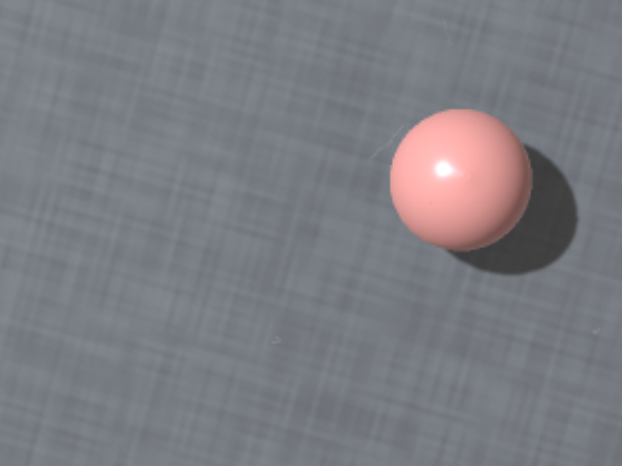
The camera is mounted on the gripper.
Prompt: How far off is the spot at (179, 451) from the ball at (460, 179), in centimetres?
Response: 12.1 cm

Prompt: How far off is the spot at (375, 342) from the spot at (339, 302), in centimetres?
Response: 1.6 cm

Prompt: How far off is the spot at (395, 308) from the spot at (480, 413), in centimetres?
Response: 4.1 cm

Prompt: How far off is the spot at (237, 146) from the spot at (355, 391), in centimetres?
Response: 8.2 cm

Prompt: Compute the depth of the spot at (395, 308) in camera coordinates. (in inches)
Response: 12.6 in

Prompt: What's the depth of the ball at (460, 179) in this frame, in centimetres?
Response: 28.1 cm

